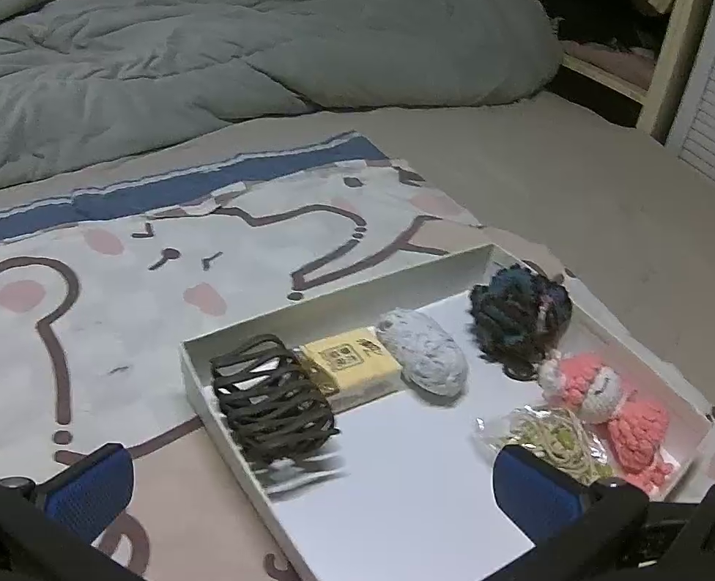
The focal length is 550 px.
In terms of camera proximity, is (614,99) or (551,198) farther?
(614,99)

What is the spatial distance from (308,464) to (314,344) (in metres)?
0.095

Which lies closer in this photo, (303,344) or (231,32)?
(303,344)

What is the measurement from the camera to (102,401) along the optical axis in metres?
0.358

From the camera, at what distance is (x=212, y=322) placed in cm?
44.3

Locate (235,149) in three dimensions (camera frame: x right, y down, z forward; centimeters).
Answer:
(-16.5, -19.5, 72.4)

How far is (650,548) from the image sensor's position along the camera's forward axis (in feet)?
0.272

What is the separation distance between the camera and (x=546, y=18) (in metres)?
1.095

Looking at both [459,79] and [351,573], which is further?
[459,79]

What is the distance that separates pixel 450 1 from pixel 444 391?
3.219ft

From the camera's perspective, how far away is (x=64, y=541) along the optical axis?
0.069 m

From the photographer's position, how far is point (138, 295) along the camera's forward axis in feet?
1.482

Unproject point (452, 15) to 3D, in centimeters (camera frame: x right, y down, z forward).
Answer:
(20.8, -58.1, 104.5)

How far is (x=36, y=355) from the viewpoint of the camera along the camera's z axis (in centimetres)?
37.5

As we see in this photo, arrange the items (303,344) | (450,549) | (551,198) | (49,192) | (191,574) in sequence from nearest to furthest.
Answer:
(191,574)
(450,549)
(303,344)
(49,192)
(551,198)

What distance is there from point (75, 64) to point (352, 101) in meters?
0.453

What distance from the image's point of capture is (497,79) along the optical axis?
1049 mm

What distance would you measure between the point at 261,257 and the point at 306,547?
11.64 inches

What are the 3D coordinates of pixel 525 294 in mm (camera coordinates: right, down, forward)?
(142, 3, 447)

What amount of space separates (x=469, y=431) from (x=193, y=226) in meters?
0.339

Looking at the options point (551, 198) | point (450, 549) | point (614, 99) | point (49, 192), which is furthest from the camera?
point (614, 99)

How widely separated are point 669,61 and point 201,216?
3.265 feet

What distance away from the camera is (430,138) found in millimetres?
860
